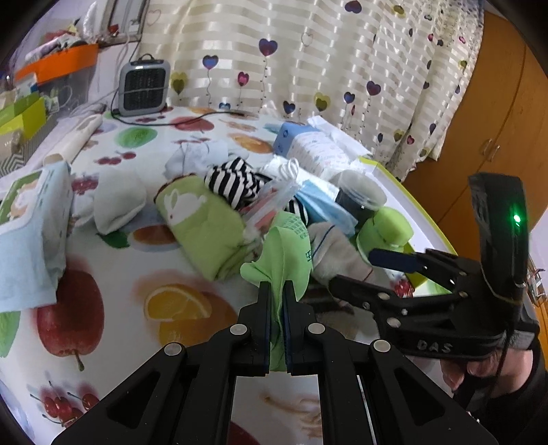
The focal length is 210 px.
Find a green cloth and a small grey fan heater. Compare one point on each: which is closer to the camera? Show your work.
Green cloth: at (204, 224), depth ≈ 17.1 cm
Small grey fan heater: at (143, 87), depth ≈ 30.9 cm
Comparison: 17.1 < 30.9
Closer: green cloth
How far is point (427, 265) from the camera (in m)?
0.160
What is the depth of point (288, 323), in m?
0.082
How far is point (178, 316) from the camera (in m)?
0.141
